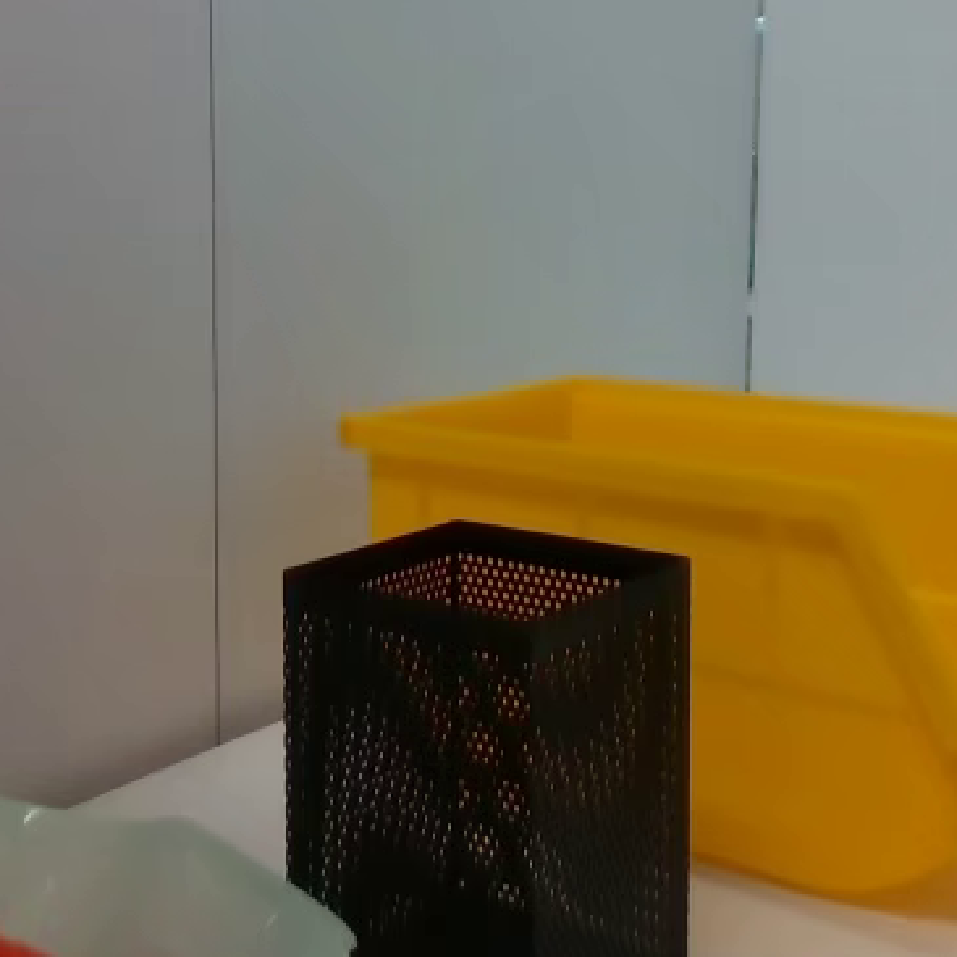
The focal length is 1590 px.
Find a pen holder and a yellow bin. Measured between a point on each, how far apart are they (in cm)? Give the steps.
Pen holder: at (488, 677), depth ≈ 34.3 cm
Yellow bin: at (932, 677), depth ≈ 41.3 cm
Difference across the image ≈ 11.9 cm
Depth difference = 41.3 − 34.3 = 7.0 cm
Distance = √(difference across the image² + depth difference²) = √(11.9² + 7.0²) = 13.8 cm
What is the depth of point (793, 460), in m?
0.570
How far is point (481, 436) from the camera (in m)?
0.497
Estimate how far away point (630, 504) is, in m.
0.468
